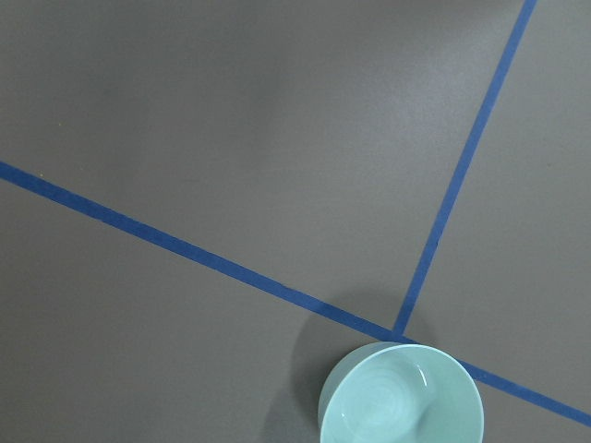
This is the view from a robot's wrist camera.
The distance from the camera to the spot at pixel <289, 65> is 31cm.
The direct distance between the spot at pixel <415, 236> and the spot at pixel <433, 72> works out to 13cm.
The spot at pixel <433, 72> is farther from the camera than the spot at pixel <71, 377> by 5cm.
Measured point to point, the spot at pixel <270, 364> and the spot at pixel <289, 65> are 22cm apart.
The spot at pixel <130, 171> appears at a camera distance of 29cm.
